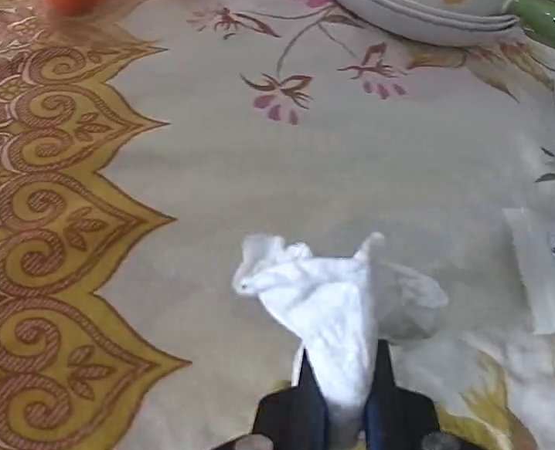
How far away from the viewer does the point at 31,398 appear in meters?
0.145

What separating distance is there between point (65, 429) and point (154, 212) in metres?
0.094

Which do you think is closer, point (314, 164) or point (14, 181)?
point (14, 181)

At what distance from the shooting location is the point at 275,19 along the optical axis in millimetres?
285

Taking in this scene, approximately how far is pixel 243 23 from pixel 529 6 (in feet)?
0.605

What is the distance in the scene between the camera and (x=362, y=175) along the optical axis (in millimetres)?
227

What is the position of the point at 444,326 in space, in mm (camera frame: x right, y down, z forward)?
(70, 43, 190)

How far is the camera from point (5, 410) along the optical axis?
0.458 ft

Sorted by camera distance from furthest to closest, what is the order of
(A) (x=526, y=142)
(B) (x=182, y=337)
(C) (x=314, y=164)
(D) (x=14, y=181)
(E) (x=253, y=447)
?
1. (A) (x=526, y=142)
2. (C) (x=314, y=164)
3. (D) (x=14, y=181)
4. (B) (x=182, y=337)
5. (E) (x=253, y=447)

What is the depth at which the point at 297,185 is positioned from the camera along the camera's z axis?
21.6cm

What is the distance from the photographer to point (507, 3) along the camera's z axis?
26.1cm

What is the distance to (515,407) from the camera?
0.174 m

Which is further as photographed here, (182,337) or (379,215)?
(379,215)

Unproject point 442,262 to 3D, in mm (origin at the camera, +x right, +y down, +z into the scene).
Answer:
(75, 17, 208)

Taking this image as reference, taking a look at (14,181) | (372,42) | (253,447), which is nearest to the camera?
(253,447)

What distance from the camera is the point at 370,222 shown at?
21.2 cm

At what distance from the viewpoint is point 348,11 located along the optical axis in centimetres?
30.5

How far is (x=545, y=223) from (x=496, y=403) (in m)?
0.097

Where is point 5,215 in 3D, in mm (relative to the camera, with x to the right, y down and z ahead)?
(-117, -5, 180)

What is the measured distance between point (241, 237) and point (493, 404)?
5.01 inches

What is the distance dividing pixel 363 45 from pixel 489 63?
0.099 m

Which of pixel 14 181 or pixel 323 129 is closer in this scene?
pixel 14 181

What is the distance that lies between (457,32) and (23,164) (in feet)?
0.859
